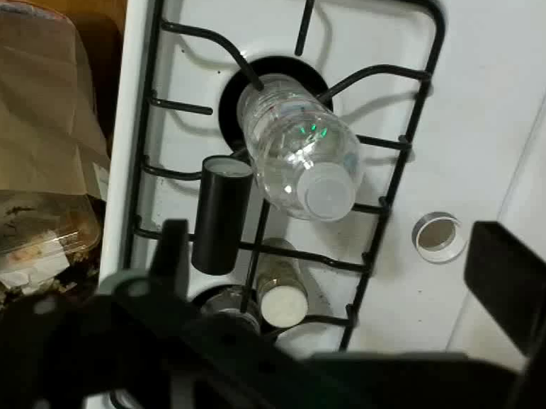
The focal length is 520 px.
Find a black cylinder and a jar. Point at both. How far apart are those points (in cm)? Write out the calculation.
Black cylinder: pixel (222, 214), depth ≈ 40.6 cm
Jar: pixel (282, 301), depth ≈ 42.8 cm
Offset across the image ≈ 8.8 cm
Depth offset = 42.8 − 40.6 = 2.2 cm
Distance = √(offset across the image² + depth offset²) = √(8.8² + 2.2²) = 9.1 cm
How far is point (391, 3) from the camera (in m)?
0.412
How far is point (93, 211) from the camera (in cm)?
71.9
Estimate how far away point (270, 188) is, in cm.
30.6
